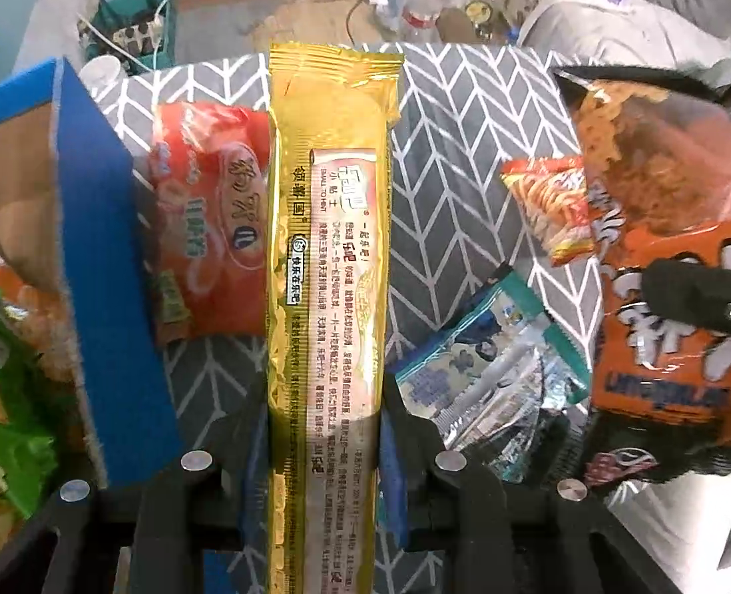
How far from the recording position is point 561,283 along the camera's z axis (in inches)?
10.16

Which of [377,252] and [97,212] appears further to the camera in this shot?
[97,212]

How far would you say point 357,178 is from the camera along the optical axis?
9.8 cm

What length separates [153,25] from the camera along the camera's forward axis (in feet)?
2.950

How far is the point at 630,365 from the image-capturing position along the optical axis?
0.108 metres

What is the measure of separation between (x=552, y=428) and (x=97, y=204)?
264 millimetres

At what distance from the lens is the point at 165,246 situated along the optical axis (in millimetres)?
197

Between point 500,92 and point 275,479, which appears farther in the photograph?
point 500,92

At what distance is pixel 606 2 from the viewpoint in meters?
0.707

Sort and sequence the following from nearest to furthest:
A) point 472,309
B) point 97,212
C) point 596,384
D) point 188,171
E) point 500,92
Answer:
point 596,384, point 97,212, point 188,171, point 472,309, point 500,92

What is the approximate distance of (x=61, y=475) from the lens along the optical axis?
152mm

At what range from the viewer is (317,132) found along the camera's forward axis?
9.8 centimetres

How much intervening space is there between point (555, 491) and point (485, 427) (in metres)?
0.135

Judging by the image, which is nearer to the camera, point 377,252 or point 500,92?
point 377,252

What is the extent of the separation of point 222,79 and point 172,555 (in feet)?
0.938

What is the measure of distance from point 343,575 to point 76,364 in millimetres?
103

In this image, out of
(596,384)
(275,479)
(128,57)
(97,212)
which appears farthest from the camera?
(128,57)

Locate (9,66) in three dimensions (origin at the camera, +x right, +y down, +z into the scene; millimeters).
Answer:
(-688, -453, 473)

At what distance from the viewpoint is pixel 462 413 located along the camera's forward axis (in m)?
0.203

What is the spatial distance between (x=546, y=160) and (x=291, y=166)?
0.222 meters

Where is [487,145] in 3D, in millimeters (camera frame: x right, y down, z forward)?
(89, -106, 269)

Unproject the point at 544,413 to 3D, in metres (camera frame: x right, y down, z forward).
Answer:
(0.095, 0.061, 0.194)

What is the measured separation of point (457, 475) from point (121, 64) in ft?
3.379
